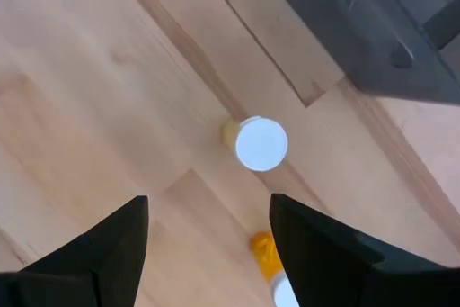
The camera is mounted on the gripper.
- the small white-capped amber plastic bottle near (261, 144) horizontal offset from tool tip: right by 2.6 cm
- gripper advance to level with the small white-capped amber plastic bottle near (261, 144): 4.0 cm
